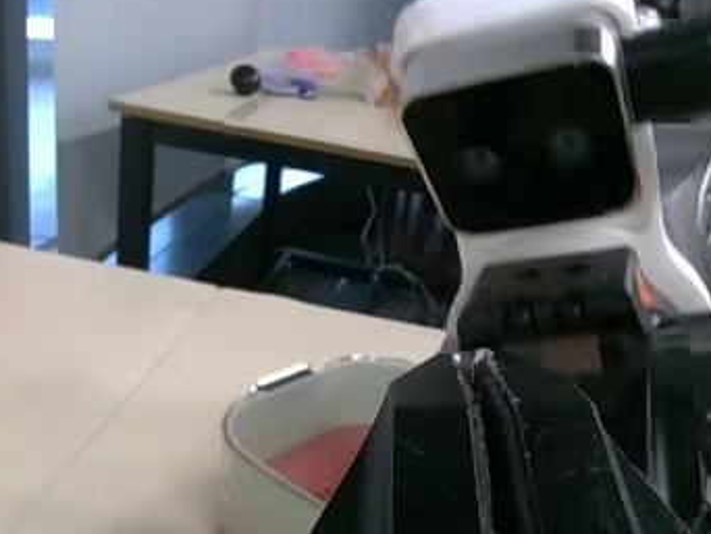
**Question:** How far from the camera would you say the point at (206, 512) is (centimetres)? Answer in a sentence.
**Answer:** Looking through the camera, the point at (206, 512) is about 44.9 centimetres away.

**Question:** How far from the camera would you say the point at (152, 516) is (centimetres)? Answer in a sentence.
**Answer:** Looking through the camera, the point at (152, 516) is about 44.2 centimetres away.

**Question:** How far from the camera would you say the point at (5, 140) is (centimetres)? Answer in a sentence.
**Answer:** Looking through the camera, the point at (5, 140) is about 116.5 centimetres away.

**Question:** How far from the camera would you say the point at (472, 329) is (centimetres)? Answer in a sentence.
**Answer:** Looking through the camera, the point at (472, 329) is about 16.8 centimetres away.

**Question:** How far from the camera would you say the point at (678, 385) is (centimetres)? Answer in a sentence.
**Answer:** Looking through the camera, the point at (678, 385) is about 15.8 centimetres away.

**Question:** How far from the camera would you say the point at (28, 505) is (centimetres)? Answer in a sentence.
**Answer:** Looking through the camera, the point at (28, 505) is about 44.0 centimetres away.

